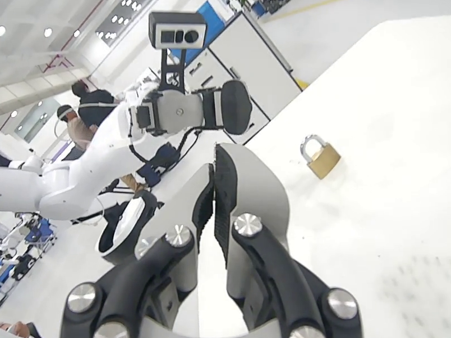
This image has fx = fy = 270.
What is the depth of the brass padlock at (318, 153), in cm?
37.1
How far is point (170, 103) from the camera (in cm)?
31.0
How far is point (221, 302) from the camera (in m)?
0.363
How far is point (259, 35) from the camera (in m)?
2.056
